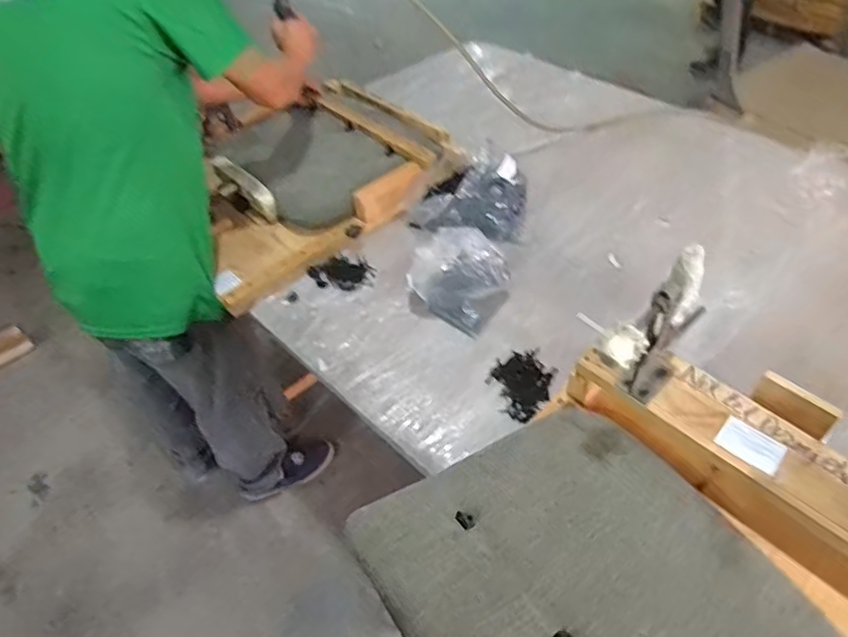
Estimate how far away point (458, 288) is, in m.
0.93
